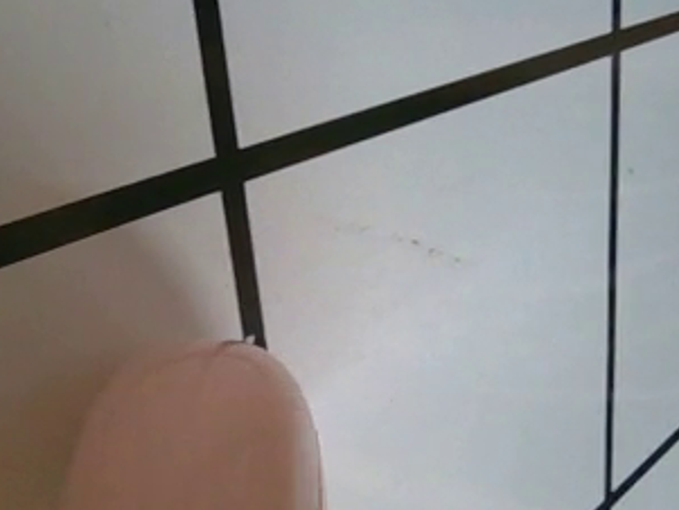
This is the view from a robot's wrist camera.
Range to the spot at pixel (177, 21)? ~9.9 centimetres
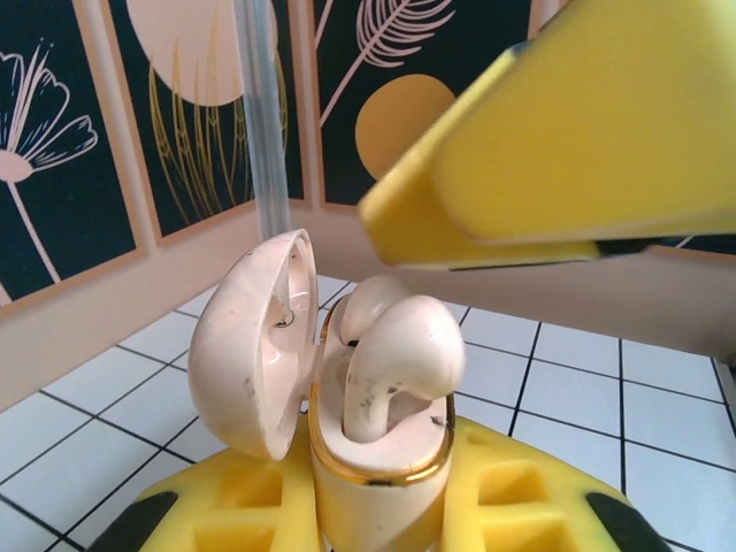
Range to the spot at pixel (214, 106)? ~68.3 centimetres
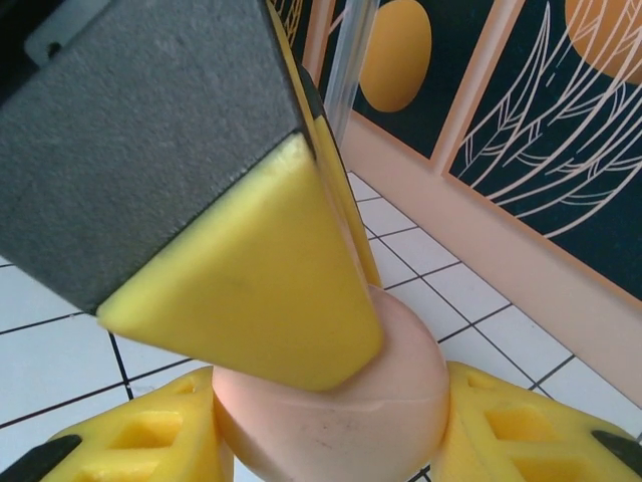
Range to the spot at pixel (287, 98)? ~4.4 centimetres
